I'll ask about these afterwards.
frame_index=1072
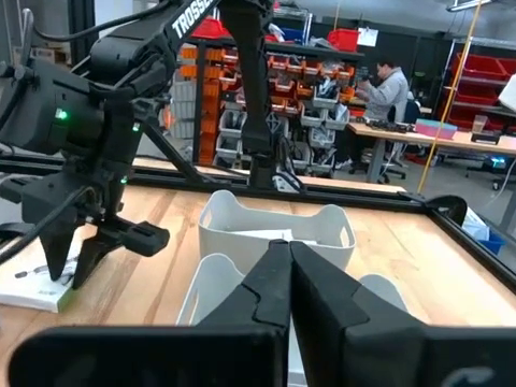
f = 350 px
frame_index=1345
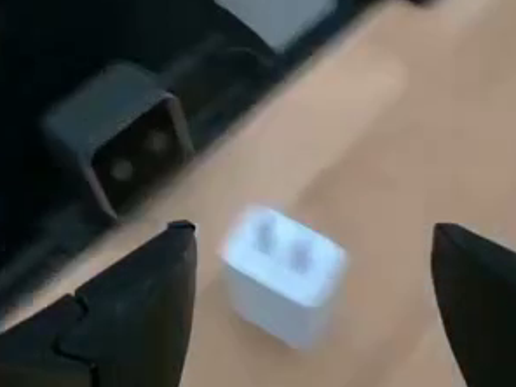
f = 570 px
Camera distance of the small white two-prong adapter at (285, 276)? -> Approximately 0.17 m.
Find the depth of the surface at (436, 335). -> 0.20 m or so.
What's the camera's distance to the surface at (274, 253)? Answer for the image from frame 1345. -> Its depth is about 0.17 m.
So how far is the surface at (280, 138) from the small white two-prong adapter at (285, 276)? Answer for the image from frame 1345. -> I'd say 0.09 m.
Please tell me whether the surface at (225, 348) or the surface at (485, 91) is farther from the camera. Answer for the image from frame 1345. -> The surface at (485, 91) is more distant.
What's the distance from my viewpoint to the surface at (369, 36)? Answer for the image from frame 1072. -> The camera is 4.20 m from the surface at (369, 36).
